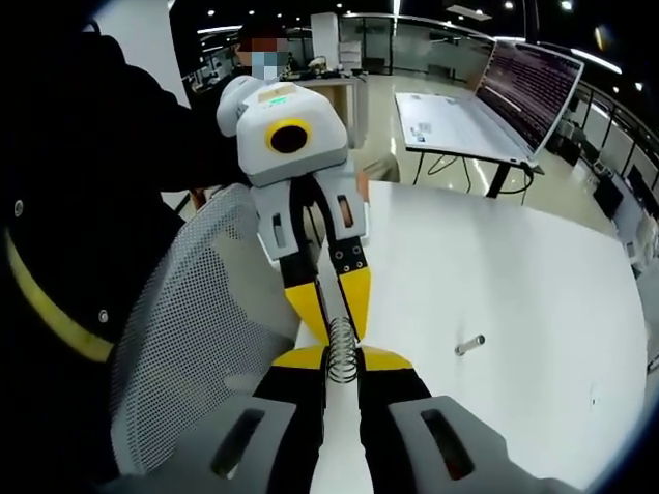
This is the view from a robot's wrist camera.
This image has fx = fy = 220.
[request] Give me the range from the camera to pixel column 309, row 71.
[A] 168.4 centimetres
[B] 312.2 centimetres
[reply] A
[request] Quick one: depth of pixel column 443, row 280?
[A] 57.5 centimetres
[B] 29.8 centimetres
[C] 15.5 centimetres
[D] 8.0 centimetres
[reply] B
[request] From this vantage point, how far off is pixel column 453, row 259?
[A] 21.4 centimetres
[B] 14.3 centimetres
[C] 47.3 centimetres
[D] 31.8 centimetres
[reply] D
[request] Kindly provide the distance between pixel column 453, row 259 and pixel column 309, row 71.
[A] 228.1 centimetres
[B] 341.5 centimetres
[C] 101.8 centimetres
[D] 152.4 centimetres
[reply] A
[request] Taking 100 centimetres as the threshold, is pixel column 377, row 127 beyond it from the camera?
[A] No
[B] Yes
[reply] B
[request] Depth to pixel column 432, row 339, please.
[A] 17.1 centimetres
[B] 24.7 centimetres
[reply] B
